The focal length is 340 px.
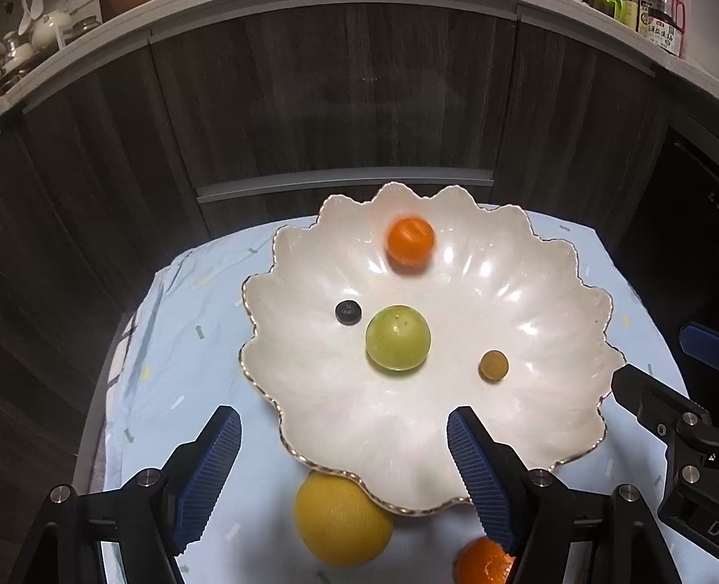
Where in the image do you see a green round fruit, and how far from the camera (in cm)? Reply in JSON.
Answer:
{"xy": [398, 338], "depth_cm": 22.7}

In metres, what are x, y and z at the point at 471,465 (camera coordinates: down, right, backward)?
(0.052, 0.035, -0.088)

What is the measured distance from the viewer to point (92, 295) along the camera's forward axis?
680 mm

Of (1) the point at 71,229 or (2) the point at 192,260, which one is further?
(1) the point at 71,229

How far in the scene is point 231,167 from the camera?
1.826 feet

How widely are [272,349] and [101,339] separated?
0.802 m

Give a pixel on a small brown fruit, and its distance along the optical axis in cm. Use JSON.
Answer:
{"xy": [494, 364], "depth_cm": 23.3}

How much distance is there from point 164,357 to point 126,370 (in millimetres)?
41

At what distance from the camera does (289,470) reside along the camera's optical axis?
20.4 cm

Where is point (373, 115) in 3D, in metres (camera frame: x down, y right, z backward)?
(-0.298, 0.026, -0.510)

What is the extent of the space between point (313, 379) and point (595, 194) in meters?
0.756

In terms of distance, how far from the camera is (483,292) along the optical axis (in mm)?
303

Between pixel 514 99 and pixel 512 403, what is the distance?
1.712ft

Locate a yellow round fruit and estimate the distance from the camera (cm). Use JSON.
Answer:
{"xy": [343, 520], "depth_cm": 14.3}

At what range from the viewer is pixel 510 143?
1.793 ft

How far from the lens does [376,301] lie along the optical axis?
0.988 feet

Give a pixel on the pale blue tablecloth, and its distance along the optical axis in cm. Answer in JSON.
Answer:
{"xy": [173, 367], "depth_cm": 25.6}

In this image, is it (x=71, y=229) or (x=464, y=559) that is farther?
(x=71, y=229)

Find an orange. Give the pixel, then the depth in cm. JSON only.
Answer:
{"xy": [411, 240], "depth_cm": 28.8}

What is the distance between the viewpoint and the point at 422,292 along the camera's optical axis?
12.10 inches

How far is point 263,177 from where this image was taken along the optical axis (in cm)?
58.2

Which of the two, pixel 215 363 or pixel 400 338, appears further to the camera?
pixel 215 363

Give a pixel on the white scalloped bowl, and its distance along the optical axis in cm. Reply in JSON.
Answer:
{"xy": [566, 389], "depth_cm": 21.1}
